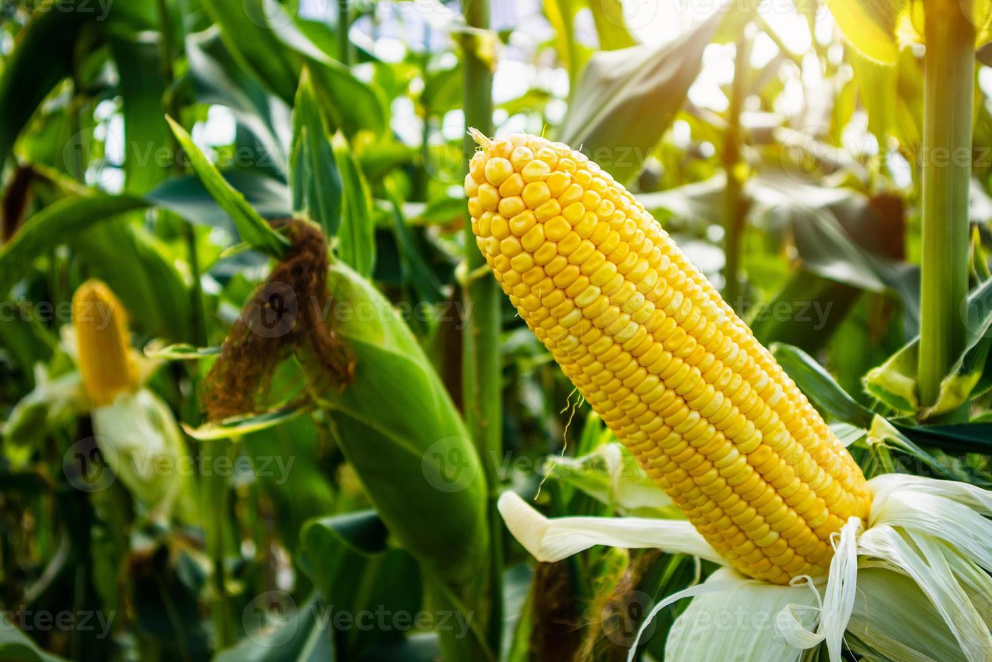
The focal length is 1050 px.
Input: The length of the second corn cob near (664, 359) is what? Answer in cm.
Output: The span of the second corn cob near (664, 359) along its longest direction is 20.3 cm.
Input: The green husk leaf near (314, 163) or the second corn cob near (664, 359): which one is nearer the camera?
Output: Between the green husk leaf near (314, 163) and the second corn cob near (664, 359), the one more in the foreground is the second corn cob.
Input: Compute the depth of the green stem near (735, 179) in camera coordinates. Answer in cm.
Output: The green stem near (735, 179) lies at roughly 76.8 cm from the camera.
